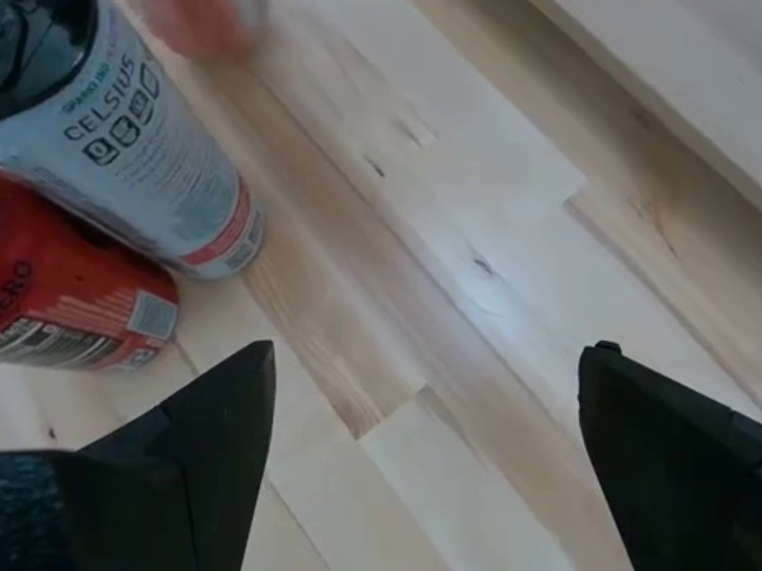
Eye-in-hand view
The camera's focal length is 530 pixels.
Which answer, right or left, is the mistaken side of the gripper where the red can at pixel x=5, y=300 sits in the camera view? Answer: right
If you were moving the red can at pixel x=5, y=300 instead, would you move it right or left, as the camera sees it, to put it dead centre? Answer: right
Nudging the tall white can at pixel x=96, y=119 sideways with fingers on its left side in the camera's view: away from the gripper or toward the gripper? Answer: toward the gripper
